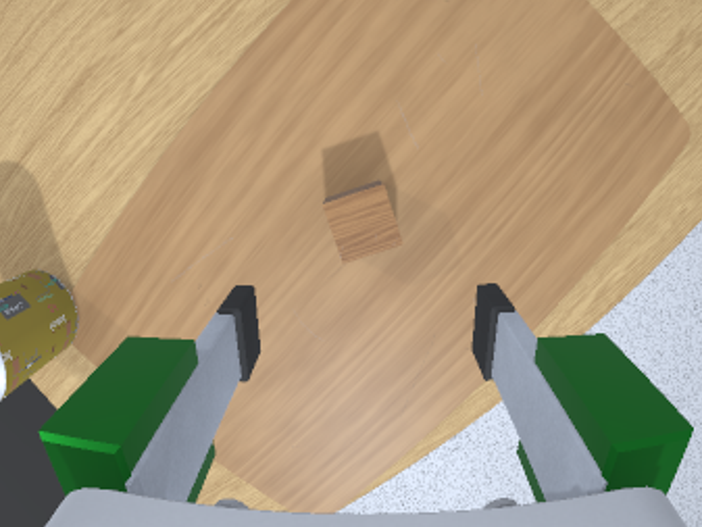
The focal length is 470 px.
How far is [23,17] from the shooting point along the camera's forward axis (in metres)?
0.29

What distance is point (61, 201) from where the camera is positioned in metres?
0.33

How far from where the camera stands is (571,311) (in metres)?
0.35

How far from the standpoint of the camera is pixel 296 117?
1.028 feet

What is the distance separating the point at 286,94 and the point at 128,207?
145 mm

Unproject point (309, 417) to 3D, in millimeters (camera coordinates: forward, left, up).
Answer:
(368, 33, -125)

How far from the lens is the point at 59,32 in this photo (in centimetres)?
29.5

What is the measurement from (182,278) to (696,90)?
44.9cm

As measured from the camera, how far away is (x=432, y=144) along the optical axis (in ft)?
1.04

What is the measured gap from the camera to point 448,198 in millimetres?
327

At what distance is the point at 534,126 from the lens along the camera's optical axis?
0.32 metres

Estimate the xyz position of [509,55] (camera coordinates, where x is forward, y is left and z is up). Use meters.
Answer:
(0.303, -0.113, 0.148)
